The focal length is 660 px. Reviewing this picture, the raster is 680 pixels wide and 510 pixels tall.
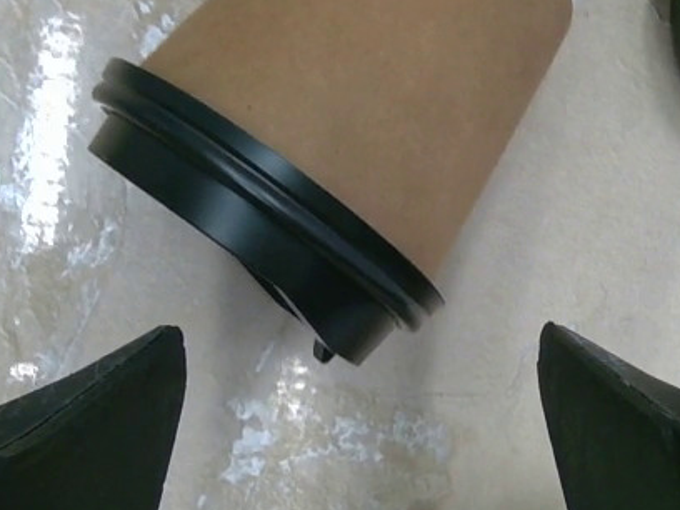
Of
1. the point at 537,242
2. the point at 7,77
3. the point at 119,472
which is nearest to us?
the point at 119,472

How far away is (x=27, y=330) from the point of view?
0.650ft

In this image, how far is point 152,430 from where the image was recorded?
5.03 inches

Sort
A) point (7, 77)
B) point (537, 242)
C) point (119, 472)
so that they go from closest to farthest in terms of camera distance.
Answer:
point (119, 472) < point (7, 77) < point (537, 242)

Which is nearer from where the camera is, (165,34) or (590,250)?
(165,34)

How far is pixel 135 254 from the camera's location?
19.8 centimetres

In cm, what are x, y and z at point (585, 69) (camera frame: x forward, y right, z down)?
(20.3, 7.7, -5.8)

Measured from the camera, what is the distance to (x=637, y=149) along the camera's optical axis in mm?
210

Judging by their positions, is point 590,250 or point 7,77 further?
point 590,250

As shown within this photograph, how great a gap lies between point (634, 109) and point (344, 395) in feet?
0.432

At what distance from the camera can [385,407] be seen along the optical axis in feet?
0.708

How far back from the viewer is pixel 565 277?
0.215 meters

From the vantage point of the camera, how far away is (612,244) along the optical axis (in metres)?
0.215

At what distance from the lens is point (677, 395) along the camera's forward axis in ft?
0.323

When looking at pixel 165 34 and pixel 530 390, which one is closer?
pixel 165 34

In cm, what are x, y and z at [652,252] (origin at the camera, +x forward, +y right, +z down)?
(21.7, 10.6, -0.1)

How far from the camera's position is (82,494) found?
97mm

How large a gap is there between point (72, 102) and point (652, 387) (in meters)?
0.165

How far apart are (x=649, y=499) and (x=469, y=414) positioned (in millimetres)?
133

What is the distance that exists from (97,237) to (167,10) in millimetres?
68

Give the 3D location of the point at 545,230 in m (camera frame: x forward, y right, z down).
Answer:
(0.211, 0.067, -0.008)

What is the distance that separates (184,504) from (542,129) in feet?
0.548

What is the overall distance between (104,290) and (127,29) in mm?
76
